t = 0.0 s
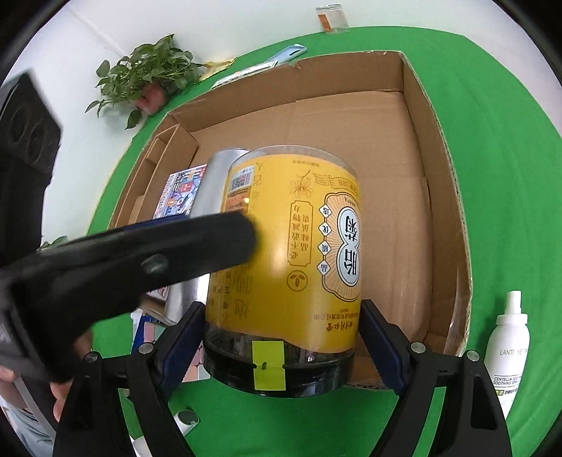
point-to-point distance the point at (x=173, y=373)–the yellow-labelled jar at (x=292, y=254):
6.9 cm
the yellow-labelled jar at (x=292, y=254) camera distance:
8.6 cm
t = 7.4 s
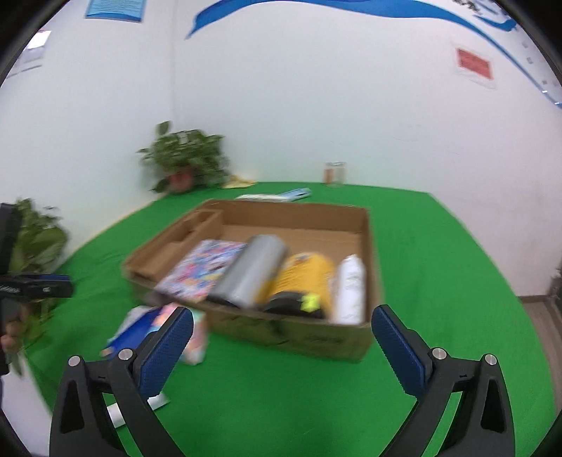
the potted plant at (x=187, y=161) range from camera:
93.2 cm
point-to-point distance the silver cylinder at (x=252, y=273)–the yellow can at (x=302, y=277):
6.8 cm
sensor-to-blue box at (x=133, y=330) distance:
24.2 cm
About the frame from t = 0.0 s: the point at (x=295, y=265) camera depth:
8.5 cm
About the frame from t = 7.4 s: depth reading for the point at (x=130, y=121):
74.6 cm
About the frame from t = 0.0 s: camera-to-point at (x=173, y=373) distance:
6.6 cm
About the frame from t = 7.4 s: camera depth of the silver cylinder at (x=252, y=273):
29.1 cm
